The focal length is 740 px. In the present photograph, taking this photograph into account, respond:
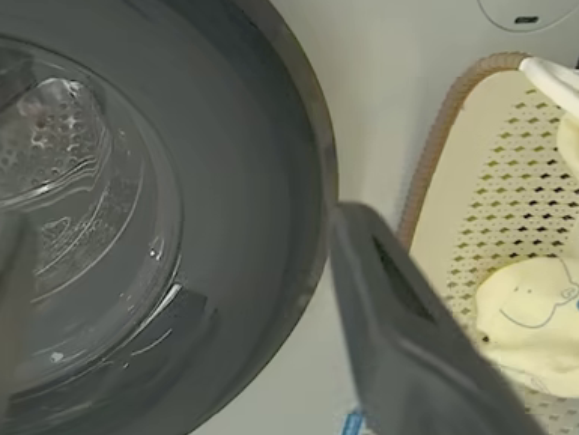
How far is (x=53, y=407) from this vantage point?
0.554m

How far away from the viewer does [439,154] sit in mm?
531

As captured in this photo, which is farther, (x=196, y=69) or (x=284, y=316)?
(x=284, y=316)

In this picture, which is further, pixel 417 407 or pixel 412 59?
pixel 412 59

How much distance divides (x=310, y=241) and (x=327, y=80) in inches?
4.26

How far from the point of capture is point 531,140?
536 mm

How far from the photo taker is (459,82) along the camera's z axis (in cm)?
48.6

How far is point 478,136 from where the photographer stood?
1.716ft

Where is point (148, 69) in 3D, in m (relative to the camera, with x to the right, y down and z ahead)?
(-0.079, -0.082, 0.407)

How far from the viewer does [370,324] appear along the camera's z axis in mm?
91

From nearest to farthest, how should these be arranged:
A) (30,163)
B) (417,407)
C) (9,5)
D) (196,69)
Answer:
1. (417,407)
2. (9,5)
3. (196,69)
4. (30,163)

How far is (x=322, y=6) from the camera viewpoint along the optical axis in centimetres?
44.6

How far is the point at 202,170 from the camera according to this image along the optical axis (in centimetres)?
46.8

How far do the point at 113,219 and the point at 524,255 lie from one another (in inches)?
12.17

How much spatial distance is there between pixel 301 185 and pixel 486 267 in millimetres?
194

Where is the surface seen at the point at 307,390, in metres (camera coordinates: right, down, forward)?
(0.013, 0.144, 0.659)

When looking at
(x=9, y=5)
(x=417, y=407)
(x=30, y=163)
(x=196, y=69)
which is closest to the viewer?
(x=417, y=407)

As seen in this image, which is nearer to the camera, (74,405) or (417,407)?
(417,407)

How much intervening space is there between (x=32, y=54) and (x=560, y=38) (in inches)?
13.96

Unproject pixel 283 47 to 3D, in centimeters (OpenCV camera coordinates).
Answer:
(-0.3, -9.4, 40.8)

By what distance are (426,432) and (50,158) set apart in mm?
452

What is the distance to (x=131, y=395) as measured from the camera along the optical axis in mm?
562

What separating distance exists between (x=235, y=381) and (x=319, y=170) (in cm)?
19.3
